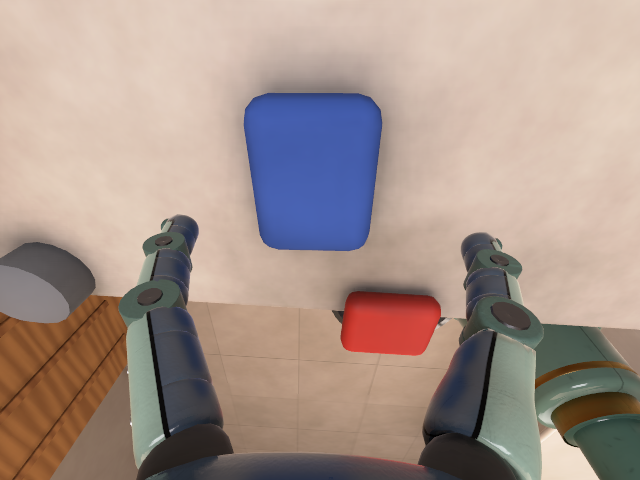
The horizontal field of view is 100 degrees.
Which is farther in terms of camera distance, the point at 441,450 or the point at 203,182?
the point at 203,182

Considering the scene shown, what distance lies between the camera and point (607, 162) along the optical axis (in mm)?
126

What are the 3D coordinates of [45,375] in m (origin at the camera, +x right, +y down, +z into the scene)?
(-1.051, 0.519, 1.039)

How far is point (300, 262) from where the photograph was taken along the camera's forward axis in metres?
0.166

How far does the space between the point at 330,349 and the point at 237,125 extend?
5.571ft

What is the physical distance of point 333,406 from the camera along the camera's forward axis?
2.052 m

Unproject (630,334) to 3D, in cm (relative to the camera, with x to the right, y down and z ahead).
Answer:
(125.5, 38.2, 109.7)

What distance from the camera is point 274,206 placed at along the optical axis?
4.62 inches

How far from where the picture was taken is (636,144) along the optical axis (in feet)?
0.398

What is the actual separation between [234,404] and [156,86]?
2456 mm

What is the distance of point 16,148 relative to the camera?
13.3 centimetres

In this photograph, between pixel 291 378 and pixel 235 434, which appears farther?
pixel 235 434

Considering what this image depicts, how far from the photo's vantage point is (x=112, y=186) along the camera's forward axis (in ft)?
0.467

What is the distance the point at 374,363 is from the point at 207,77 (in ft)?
6.109

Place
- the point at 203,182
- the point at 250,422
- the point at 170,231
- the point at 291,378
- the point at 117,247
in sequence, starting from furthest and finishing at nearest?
1. the point at 250,422
2. the point at 291,378
3. the point at 117,247
4. the point at 203,182
5. the point at 170,231

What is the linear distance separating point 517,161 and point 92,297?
160.8 centimetres

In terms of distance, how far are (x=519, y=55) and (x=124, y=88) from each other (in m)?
0.162

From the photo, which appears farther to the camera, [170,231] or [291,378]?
[291,378]

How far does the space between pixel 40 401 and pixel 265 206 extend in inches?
59.48

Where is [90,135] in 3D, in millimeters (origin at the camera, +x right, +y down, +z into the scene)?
(-108, -49, 128)

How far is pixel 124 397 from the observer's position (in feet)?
6.090

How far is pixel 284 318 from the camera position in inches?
59.62

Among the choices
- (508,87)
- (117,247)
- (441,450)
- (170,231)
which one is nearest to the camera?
(441,450)
